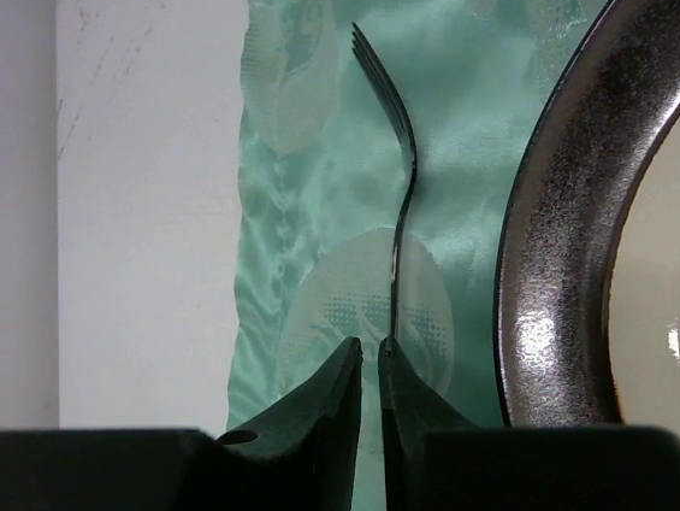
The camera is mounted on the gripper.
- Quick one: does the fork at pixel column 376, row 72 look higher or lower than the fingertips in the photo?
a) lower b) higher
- b
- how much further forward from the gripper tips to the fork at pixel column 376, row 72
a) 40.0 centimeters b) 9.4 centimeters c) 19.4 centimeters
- b
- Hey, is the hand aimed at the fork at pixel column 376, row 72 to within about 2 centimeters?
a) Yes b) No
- b
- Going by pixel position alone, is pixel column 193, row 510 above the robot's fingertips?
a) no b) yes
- a
